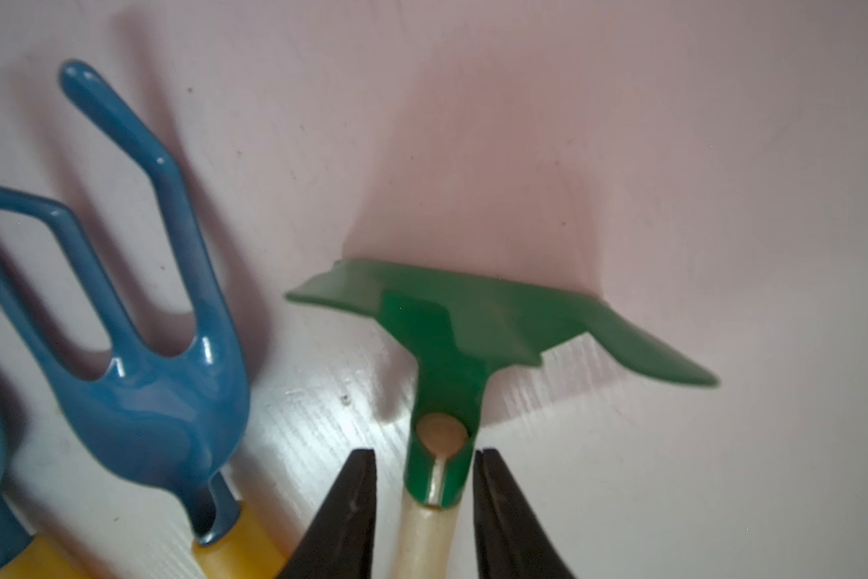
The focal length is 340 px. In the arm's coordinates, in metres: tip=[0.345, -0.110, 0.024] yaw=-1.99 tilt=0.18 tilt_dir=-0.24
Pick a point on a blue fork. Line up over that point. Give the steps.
Blue fork: at (164, 394)
Where the gripper would land: (434, 470)
Offset right in the image ≈ -0.082 m
Offset up in the image ≈ 0.016 m
Image right, in the arm's axes = (cos(yaw), sin(yaw)) = (cos(-1.99), sin(-1.99)) = (-0.407, -0.913)
Image up, in the arm's axes = (-sin(yaw), cos(yaw)) = (0.913, -0.407)
Move = offset right × image right + offset up × image up = -0.082 × (-0.407, -0.913) + 0.016 × (0.913, -0.407) = (0.048, 0.068) m
New position = tip + move = (0.345, -0.110) + (0.048, 0.068) = (0.393, -0.042) m
Distance to move = √(0.048² + 0.068²) = 0.083 m
Lined up already (within 0.02 m)? 0.083 ≥ 0.02, so no
